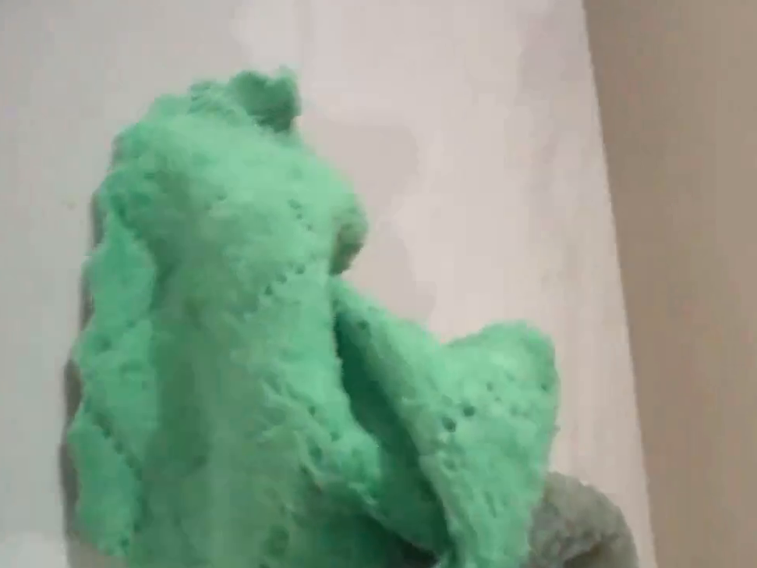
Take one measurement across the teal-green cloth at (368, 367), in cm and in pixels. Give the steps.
Physical size ≈ 8.3 cm
Opposite edges: (88, 321), (557, 398)
Size in the image = sqrt((557 - 88)^2 + (398 - 321)^2) = 475 px
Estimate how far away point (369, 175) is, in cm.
25.8
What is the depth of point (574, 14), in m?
0.73
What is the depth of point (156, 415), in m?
0.13
